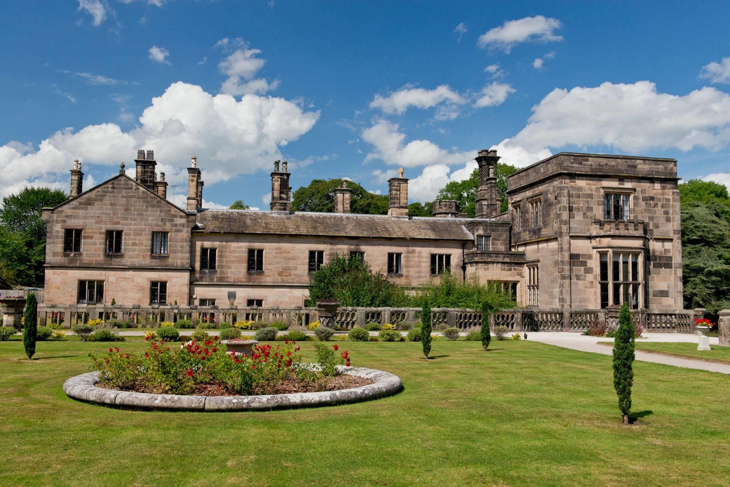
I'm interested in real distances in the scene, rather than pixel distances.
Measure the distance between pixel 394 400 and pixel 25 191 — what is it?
72.8 m

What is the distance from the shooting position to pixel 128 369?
11852 millimetres

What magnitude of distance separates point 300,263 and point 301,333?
13.8 m

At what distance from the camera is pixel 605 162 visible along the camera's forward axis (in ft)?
113

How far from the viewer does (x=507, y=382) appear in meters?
14.1

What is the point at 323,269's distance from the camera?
3538 cm

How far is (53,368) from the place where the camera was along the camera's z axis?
586 inches

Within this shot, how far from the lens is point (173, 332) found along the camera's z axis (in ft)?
72.2

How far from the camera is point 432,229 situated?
1587 inches

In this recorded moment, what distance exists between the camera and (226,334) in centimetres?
2188

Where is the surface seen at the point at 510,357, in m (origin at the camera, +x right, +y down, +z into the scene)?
(4.59, 3.61, 18.75)

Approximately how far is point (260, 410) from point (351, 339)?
13964mm

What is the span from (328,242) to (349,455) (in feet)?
99.4

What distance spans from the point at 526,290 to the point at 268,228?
1670 cm

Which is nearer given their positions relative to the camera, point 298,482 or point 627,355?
point 298,482

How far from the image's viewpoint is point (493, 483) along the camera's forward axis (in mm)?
7250

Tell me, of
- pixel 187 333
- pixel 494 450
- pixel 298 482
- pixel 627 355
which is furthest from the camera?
pixel 187 333

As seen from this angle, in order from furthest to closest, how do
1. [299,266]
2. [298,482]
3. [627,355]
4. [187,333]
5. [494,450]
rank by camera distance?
[299,266] → [187,333] → [627,355] → [494,450] → [298,482]

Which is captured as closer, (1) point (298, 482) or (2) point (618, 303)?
(1) point (298, 482)

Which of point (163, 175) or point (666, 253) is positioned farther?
point (163, 175)

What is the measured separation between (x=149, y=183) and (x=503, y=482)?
114 ft

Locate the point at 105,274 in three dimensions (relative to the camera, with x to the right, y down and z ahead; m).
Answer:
(-15.27, 1.85, 34.97)

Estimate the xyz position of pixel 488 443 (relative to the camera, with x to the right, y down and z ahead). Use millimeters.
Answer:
(1839, 2972, 8820)
